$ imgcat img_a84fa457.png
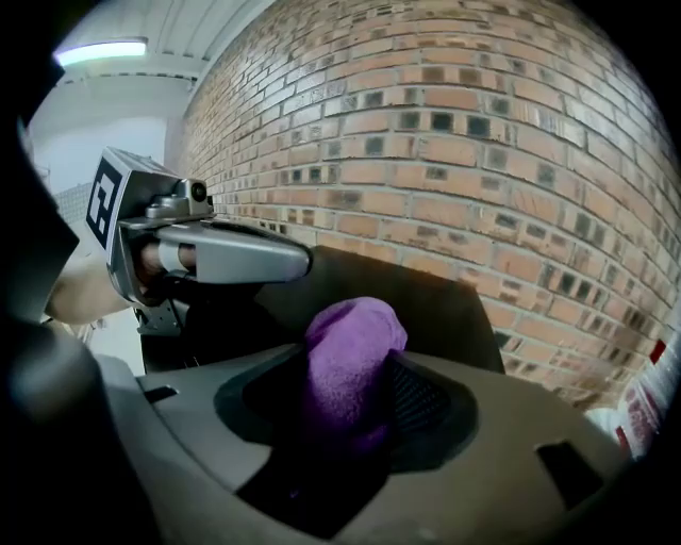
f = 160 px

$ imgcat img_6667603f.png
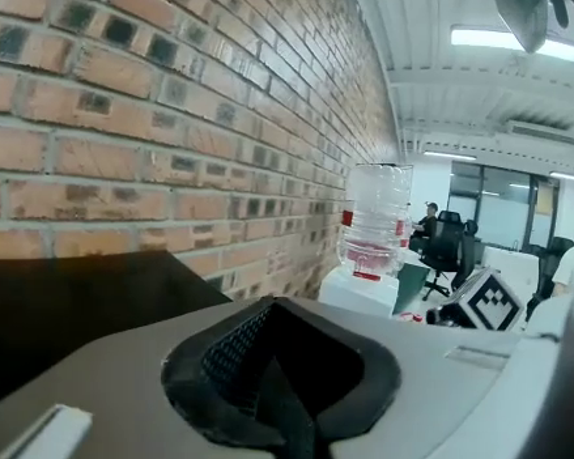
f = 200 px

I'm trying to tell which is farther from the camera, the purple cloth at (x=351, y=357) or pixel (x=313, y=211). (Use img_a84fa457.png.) Pixel (x=313, y=211)
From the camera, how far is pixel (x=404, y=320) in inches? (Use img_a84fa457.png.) Approx. 7.3 inches
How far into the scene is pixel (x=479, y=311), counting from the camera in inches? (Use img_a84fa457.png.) Approx. 7.9 inches
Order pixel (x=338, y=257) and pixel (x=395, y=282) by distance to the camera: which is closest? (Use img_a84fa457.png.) Pixel (x=395, y=282)
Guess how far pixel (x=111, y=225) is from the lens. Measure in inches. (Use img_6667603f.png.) Approx. 8.7 inches
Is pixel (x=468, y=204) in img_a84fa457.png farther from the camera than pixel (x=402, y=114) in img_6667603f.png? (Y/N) N
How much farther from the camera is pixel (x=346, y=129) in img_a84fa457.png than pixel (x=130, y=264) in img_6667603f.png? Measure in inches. 3.8 inches
